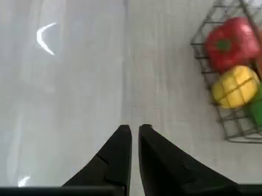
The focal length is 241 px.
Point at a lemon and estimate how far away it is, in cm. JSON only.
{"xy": [235, 85], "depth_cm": 31.4}
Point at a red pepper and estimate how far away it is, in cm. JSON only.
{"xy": [226, 44], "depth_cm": 33.2}
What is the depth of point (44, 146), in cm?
26.9
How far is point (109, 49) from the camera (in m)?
0.34
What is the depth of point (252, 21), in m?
0.25
